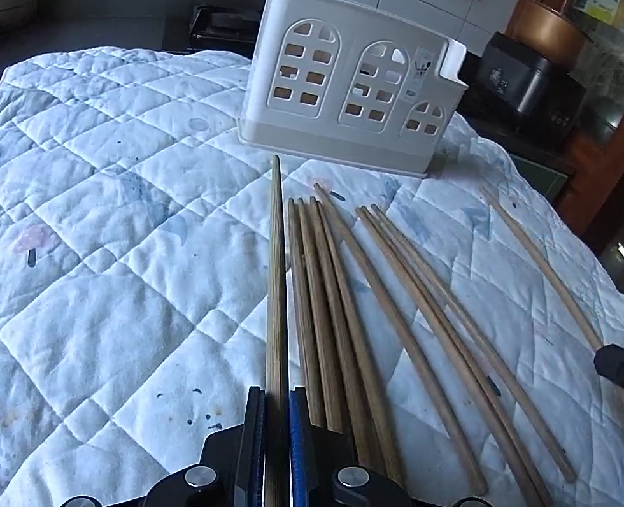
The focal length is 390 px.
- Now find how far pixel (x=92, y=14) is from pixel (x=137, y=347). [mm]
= 1059
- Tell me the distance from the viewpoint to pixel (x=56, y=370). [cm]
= 13.9
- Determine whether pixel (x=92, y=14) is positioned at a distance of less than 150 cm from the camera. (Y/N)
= Y
